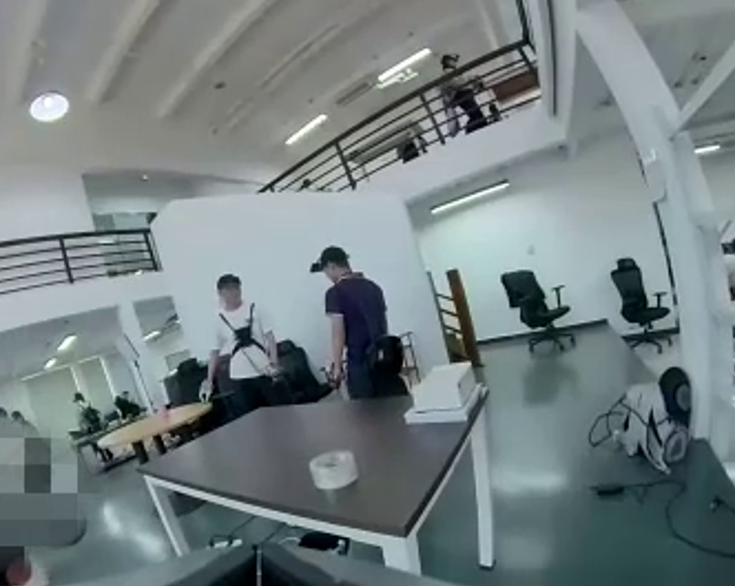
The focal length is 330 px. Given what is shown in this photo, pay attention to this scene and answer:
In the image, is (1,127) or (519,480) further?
(1,127)

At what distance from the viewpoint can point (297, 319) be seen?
4118mm

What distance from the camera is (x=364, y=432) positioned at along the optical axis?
3.466 feet

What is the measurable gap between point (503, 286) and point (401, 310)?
256.6cm

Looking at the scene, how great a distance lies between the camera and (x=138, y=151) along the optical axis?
5721 millimetres

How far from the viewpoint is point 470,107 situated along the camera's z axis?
4.940 meters

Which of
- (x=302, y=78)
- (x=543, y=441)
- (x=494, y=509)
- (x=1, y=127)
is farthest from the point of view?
(x=302, y=78)

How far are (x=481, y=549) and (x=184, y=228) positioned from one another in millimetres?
5470

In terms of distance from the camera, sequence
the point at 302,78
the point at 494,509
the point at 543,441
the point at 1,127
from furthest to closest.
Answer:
the point at 302,78 > the point at 1,127 > the point at 543,441 > the point at 494,509

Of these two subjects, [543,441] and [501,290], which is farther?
[501,290]

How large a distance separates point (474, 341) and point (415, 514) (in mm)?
4562

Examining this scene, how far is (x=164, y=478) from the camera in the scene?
91.1 cm

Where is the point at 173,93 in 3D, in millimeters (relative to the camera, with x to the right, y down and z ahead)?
(-3577, -4376, 5948)

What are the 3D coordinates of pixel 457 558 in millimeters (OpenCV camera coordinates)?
(504, 1169, 1280)

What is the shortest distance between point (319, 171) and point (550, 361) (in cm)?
484.9

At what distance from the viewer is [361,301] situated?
2.355 metres

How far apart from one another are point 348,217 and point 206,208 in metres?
2.324

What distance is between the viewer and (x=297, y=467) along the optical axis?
0.842 metres

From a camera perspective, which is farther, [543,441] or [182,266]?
[182,266]

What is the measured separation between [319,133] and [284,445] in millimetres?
8676

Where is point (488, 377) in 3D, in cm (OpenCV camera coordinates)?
(154.0, 98.3, 421.1)

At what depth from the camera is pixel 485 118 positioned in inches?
180.61

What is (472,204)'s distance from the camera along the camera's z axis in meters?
5.857
